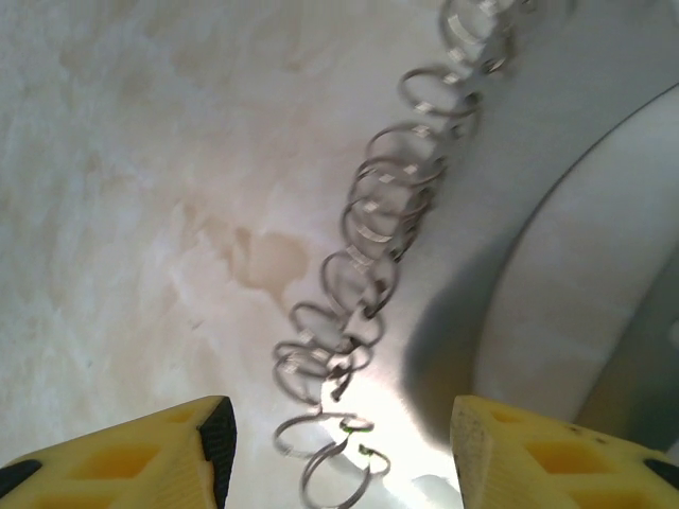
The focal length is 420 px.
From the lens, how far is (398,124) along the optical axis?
0.443 feet

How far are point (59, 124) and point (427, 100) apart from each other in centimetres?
24.7

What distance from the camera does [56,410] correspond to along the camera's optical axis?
0.23 meters

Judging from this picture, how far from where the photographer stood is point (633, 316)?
0.317 feet

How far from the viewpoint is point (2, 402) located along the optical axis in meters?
0.26

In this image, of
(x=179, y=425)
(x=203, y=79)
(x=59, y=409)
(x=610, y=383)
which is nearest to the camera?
(x=179, y=425)

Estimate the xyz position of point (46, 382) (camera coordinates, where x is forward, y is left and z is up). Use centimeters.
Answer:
(23.5, 16.7, -7.0)

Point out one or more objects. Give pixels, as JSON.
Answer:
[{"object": "chain", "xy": [371, 244]}]

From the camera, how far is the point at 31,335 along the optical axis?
0.821 feet

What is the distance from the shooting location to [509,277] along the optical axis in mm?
112

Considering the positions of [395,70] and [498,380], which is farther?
[395,70]

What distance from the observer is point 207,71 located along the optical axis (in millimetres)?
190

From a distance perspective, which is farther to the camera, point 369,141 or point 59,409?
point 59,409

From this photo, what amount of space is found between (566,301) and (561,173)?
0.03m

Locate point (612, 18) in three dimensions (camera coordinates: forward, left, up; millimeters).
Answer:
(106, -70, 62)

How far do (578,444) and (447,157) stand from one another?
3.29 inches

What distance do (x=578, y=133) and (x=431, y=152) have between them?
0.130 feet

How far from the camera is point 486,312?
0.11m
